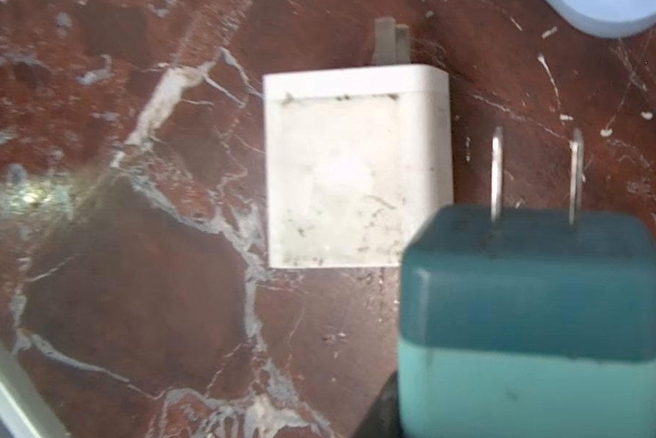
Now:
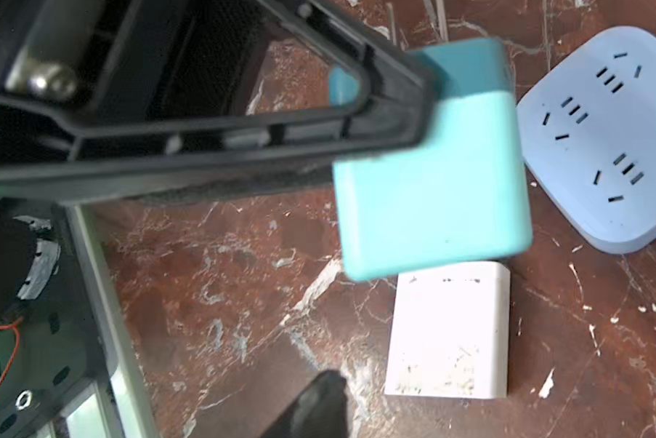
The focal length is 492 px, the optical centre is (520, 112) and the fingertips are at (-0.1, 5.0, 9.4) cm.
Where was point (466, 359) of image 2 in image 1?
[386, 213]
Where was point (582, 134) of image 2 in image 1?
out of view
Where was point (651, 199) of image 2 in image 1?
out of view
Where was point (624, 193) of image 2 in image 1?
out of view
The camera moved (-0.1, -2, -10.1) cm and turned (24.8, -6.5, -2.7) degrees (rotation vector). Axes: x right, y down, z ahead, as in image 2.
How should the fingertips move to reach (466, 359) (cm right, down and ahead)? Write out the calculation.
Match in image 1: (386, 213)
Lens distortion: small, but non-square pixels can throw off triangulation
Estimated depth ≈ 22.5 cm
Right of the camera ≈ -2.5 cm
Down from the camera ≈ 10.5 cm
From the fingertips = (right, down, depth) - fingertips = (-2.5, 10.5, 22.5) - (-0.1, 5.0, 9.4) = (-2.4, 5.5, 13.1) cm
Between the fingers? no
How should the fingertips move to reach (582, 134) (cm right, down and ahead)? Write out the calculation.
Match in image 1: out of view, so can't triangulate
Estimated depth ≈ 25.9 cm
Right of the camera = (x - centre x) * depth / focal length = (582 - 520) * 25.9 / 492 = 3.3 cm
Down from the camera = (y - centre y) * depth / focal length = (134 - 112) * 25.9 / 492 = 1.2 cm
From the fingertips = (right, down, depth) - fingertips = (3.3, 1.2, 25.9) - (-0.1, 5.0, 9.4) = (3.4, -3.8, 16.5) cm
Between the fingers? no
